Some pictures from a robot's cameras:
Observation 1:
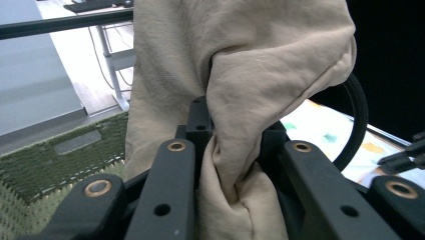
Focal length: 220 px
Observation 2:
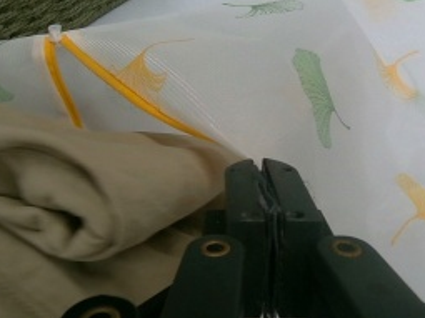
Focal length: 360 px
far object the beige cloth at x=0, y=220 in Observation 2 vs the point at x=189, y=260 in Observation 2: the beige cloth at x=0, y=220 in Observation 2
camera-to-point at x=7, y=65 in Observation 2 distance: 225 millimeters
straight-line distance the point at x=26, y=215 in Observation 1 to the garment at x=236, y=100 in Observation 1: 491 millimeters
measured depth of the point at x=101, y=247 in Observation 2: 128 millimeters
